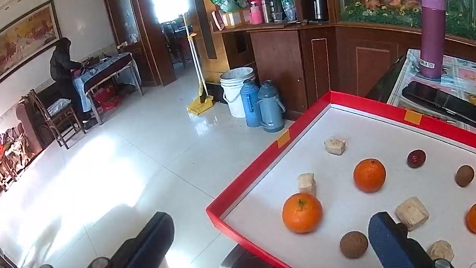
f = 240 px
To slip past the brown round fruit at 353,243 without contact, should the gripper travel along the left or right part of the frame?
left
Suppose the lens is sharp at the distance of the small orange at 302,210. Is the black phone blurry from being behind the focus or in front of the focus?
behind the focus
To grab the brown round fruit at 353,243 from the side while staying clear of the black phone, approach from its right or left side, camera's view?
left
To approach the black phone from the side facing the small orange at 302,210, do I come in from the right or left, in the camera view?
left
If this photo were flipped left to right, which half would the part of the red-rimmed white tray at 381,131 appear in, left or right?
left
If the two were slid sideways, each keeping its distance from the camera, until they overlapped in the picture, which of the black phone or the small orange at 302,210 would be partly hidden?
the black phone
